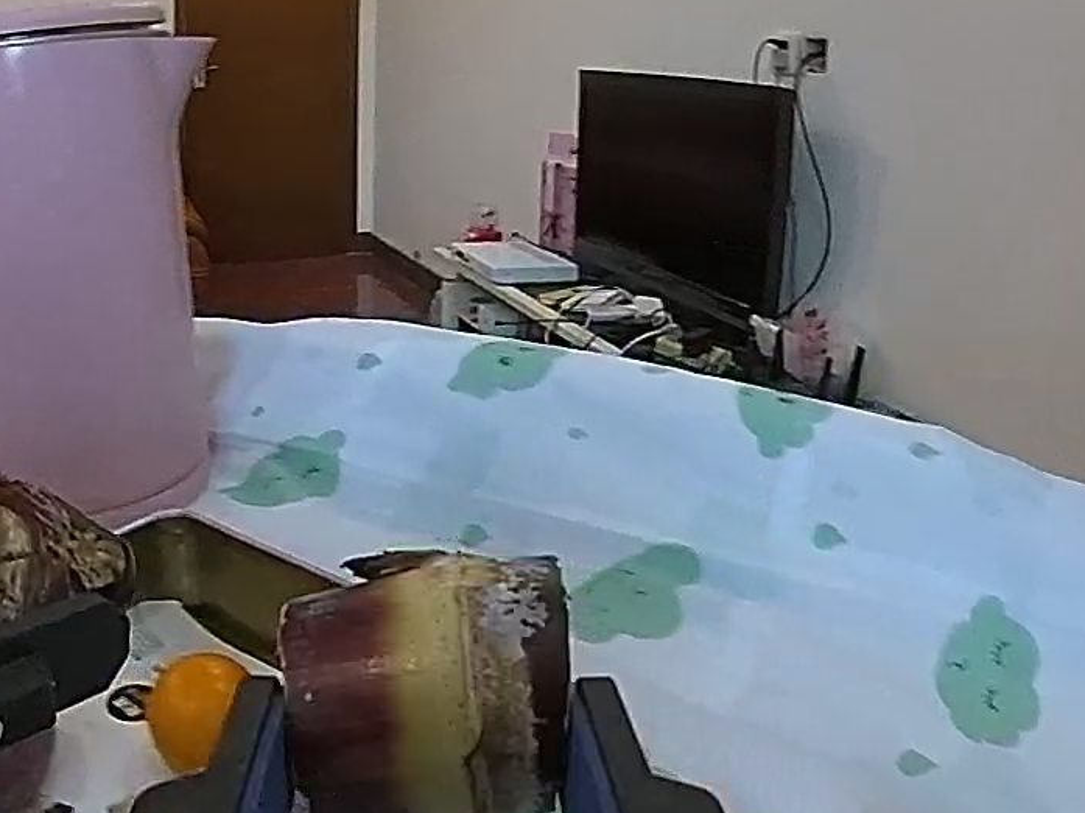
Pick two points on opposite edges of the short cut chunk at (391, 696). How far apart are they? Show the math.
Real size ≈ 3.5 cm
Endpoints: (286, 706), (568, 680)
Apparent size = sqrt((568 - 286)^2 + (706 - 680)^2) = 283 px
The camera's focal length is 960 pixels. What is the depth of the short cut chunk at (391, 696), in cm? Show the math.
Distance from the camera = focal length * real size / apparent size = 960 * 3.5 / 283 = 11.9 cm
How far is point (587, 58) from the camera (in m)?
2.450
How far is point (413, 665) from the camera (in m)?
0.114
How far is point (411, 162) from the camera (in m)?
3.860
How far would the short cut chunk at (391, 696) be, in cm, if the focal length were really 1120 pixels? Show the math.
Distance from the camera = focal length * real size / apparent size = 1120 * 3.5 / 283 = 13.9 cm
